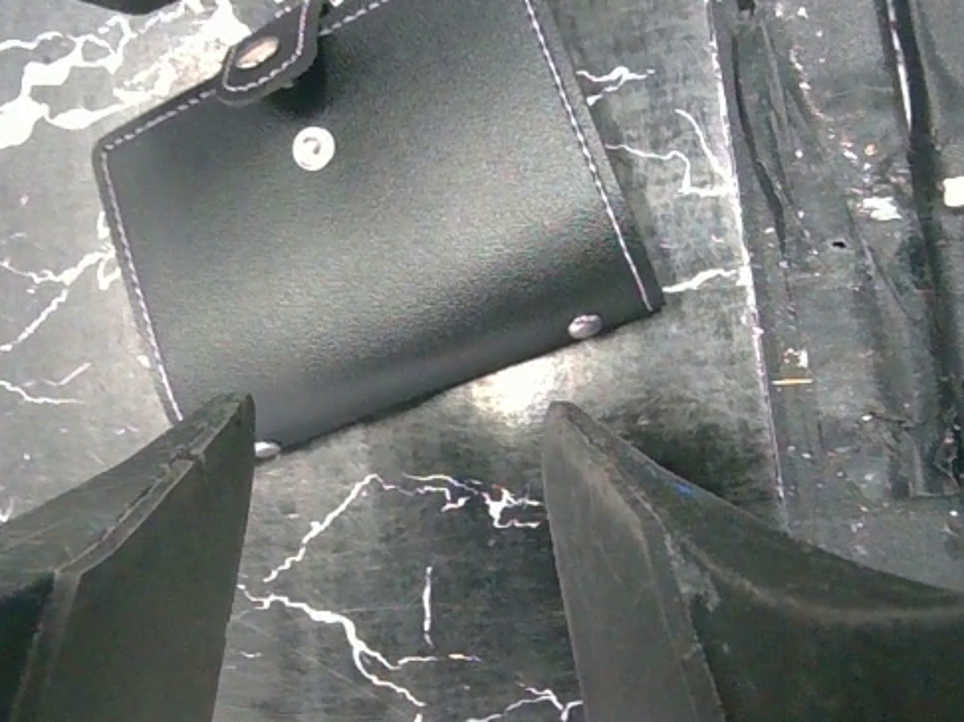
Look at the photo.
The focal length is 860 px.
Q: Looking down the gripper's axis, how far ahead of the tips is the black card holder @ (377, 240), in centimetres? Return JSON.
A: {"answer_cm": 3.8}
